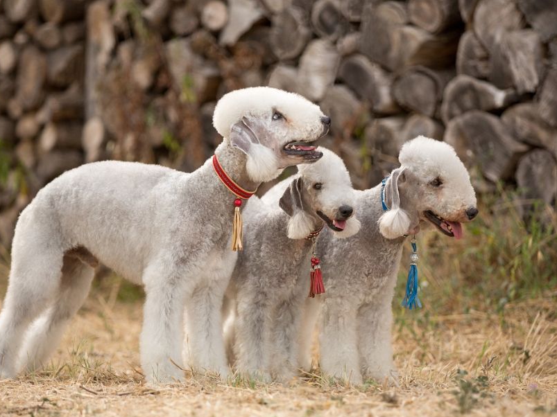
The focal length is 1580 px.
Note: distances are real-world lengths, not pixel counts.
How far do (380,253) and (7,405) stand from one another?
1.94m

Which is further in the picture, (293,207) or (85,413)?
(293,207)

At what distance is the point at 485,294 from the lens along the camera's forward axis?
1003 centimetres

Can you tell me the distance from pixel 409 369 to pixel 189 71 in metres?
6.03

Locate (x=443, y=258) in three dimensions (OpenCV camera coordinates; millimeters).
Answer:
(1127, 339, 10770)

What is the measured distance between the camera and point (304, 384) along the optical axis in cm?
720

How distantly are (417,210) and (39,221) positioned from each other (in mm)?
1912

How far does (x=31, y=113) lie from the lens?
51.6ft

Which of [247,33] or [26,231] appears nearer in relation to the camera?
[26,231]

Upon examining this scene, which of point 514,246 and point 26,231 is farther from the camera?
point 514,246

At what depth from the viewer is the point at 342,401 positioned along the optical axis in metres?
6.14

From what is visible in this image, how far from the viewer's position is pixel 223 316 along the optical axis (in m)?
8.02

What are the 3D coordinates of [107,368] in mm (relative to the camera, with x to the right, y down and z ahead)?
(-912, 855, 8413)

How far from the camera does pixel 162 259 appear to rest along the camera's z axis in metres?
7.17

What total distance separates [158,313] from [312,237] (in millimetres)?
864

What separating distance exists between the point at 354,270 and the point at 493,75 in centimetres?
345

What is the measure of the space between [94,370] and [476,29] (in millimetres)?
3842

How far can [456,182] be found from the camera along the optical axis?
7130mm

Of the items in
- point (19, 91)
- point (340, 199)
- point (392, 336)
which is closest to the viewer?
point (340, 199)

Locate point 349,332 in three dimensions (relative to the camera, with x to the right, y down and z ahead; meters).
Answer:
(0.33, 0.58, 7.39)

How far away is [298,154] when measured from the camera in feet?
22.6

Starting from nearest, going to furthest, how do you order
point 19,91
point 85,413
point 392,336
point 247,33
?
point 85,413 → point 392,336 → point 247,33 → point 19,91

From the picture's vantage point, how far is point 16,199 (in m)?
15.9
